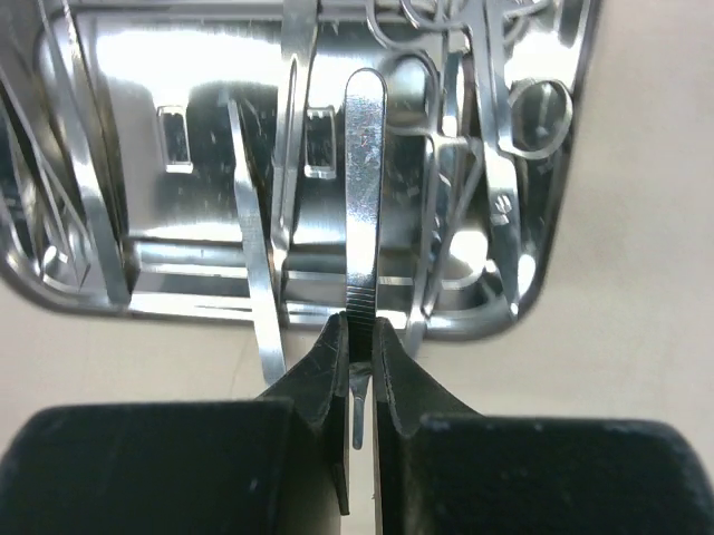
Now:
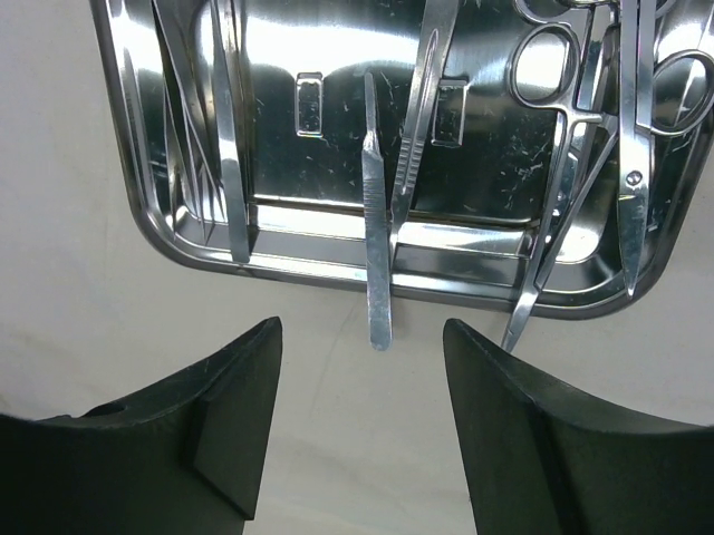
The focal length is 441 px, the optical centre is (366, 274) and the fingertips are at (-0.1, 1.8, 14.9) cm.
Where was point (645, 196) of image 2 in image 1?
[516, 218]
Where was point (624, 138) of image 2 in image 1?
[489, 162]
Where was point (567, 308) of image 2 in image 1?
[456, 331]
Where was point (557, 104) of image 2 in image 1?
[422, 129]
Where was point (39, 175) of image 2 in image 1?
out of view
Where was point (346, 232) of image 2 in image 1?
[228, 268]
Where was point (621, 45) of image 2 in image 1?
[476, 72]
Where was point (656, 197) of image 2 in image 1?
[529, 219]
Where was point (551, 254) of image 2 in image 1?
[435, 279]
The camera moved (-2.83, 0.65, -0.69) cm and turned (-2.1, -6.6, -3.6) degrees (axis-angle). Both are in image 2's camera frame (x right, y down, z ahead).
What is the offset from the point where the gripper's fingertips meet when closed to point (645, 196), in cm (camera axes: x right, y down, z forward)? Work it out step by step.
Same point in image 1: (516, 218)
Lens distortion: small
With the camera's turn undone = (516, 218) rotated by (2.1, 6.6, 3.6) degrees = (580, 210)
Disparity in x = 580 - 645 = -65 px
Pixels from centre = 580 - 366 = 214 px
Depth = (focal length × move right - pixels from centre × move ahead) / disparity = (441 × (-2.83) - 214 × (-0.69)) / (-65) = (-1248.03 - (-147.66)) / (-65) = -1100.37 / (-65) = 16.9 cm
Right of the camera ≈ 10.9 cm
Down from the camera ≈ -3.0 cm
Offset = (right, down, depth) - fingertips = (10.9, -3.0, 16.9) - (-0.1, 1.8, 14.9) = (11.0, -4.8, 2.0) cm
Between the fingers? no
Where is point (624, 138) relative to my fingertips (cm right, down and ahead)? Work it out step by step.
Same point in image 1: (489, 162)
Lens distortion: small
With the camera's turn undone = (489, 162) rotated by (2.1, 6.6, 3.6) degrees = (555, 150)
Disparity in x = 555 - 624 = -69 px
Pixels from centre = 555 - 366 = 189 px
Depth = (focal length × move right - pixels from centre × move ahead) / disparity = (441 × (-2.83) - 189 × (-0.69)) / (-69) = (-1248.03 - (-130.41)) / (-69) = -1117.62 / (-69) = 16.2 cm
Right of the camera ≈ 9.6 cm
Down from the camera ≈ -5.1 cm
Offset = (right, down, depth) - fingertips = (9.6, -5.1, 16.2) - (-0.1, 1.8, 14.9) = (9.7, -6.9, 1.3) cm
Between the fingers? no
